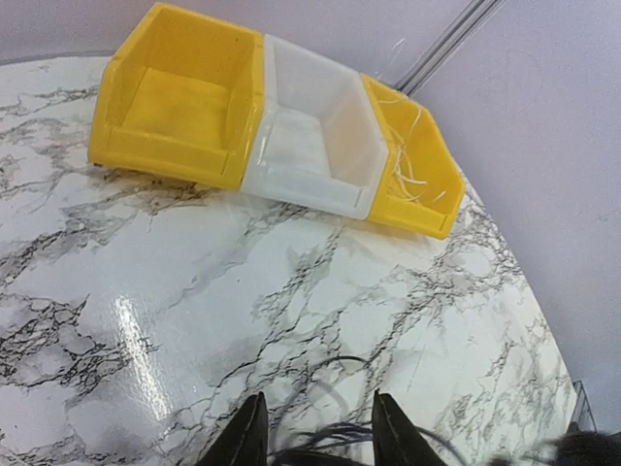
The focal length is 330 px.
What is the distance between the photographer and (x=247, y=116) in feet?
0.749

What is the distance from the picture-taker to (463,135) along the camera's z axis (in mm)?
595

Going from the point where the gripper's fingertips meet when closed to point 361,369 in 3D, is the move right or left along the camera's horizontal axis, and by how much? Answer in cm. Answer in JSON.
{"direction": "right", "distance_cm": 3.6}

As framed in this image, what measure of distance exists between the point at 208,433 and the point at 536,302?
55.0cm

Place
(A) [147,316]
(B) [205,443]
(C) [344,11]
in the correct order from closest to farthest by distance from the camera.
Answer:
(B) [205,443], (A) [147,316], (C) [344,11]

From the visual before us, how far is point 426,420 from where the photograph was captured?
0.256 metres

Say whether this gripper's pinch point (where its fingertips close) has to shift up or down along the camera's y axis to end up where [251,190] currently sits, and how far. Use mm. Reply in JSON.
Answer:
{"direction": "up", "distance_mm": 91}

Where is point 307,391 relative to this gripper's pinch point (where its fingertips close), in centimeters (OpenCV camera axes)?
(-0.8, 5.7, 12.8)

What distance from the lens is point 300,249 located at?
28.4 centimetres

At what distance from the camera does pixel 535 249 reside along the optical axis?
1.701 feet

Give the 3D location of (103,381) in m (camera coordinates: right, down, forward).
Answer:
(-0.129, 0.086, 0.157)

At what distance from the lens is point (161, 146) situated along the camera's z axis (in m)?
0.210

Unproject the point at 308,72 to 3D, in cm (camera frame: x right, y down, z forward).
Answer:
(-1.0, -18.7, 33.6)

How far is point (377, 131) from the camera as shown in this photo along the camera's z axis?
29.7 cm

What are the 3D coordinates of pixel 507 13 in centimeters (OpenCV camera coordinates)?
(36.8, -43.5, 45.1)

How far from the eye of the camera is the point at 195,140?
278 mm

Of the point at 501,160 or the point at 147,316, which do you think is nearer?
the point at 147,316

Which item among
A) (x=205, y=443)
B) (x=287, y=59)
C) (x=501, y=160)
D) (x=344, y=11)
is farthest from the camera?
(x=501, y=160)

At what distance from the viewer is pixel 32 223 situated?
172 mm

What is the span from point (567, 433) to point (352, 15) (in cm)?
75.6

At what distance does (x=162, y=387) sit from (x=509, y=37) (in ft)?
2.383

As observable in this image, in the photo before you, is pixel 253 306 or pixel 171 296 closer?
pixel 171 296

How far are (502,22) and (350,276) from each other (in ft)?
1.912

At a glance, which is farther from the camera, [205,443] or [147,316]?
[147,316]

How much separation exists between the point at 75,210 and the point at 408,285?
311mm

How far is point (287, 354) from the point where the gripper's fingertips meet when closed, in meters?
0.141

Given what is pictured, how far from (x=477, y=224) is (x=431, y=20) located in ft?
1.270
